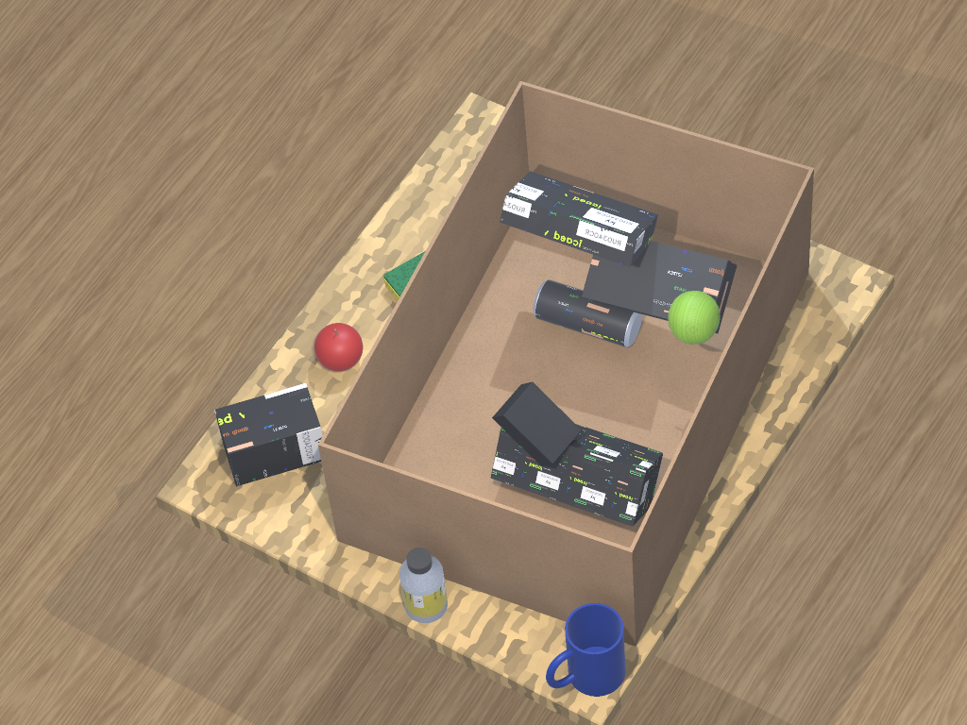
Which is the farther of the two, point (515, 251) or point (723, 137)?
point (723, 137)

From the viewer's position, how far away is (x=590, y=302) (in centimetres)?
365.7

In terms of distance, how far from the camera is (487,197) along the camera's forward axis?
144.50 inches

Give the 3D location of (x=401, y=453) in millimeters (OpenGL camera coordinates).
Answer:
(-103, -115, -3607)

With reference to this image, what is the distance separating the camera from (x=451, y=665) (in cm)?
450.3

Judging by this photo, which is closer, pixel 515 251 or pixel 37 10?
pixel 515 251

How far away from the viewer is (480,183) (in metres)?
3.622

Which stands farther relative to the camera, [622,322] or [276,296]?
[276,296]

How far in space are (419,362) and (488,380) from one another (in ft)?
0.336

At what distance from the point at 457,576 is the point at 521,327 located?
390mm

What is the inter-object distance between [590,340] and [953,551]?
1.118 metres

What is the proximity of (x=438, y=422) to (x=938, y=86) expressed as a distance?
181.2 cm

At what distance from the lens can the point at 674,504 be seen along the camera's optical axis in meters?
3.389

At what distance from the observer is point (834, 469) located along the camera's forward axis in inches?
183.65

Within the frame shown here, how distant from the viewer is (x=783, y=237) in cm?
350.4

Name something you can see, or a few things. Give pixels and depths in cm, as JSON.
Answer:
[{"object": "bottle", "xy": [423, 586], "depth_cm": 340.2}]

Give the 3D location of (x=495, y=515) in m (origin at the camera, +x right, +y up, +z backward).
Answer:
(0.014, -0.179, -3.318)

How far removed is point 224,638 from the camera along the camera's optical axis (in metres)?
4.556
